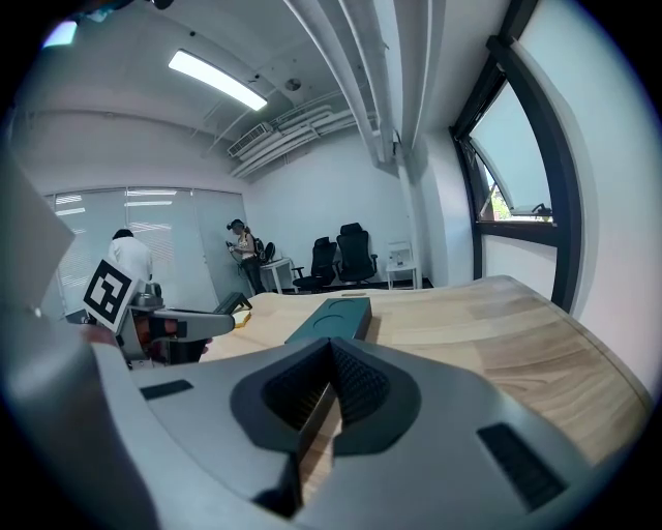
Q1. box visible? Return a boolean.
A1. True

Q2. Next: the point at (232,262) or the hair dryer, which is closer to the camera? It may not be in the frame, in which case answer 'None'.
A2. None

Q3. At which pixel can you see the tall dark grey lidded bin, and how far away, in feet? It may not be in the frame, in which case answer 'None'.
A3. None

